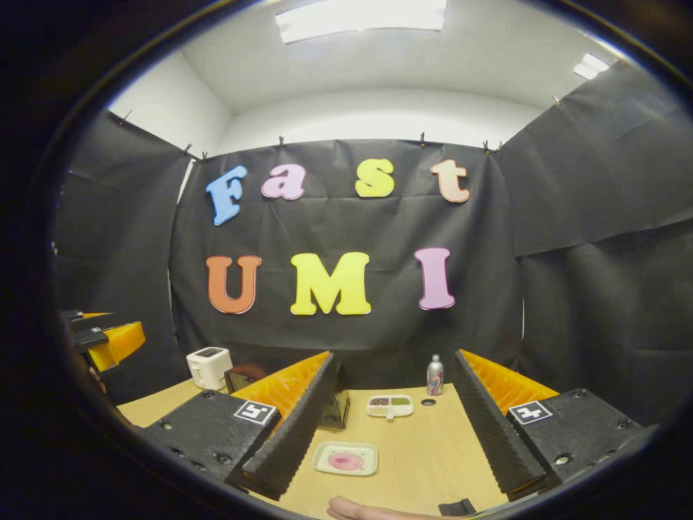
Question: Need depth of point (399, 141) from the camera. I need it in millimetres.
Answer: 1093 mm.

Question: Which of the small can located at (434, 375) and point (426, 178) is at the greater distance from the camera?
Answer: Point (426, 178).

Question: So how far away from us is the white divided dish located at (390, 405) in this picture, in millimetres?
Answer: 639 mm.

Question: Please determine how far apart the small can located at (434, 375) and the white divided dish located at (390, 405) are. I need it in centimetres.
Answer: 20.4 cm.

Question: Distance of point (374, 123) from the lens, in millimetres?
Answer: 1197 mm.

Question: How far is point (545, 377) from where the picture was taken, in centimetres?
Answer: 57.1 cm.

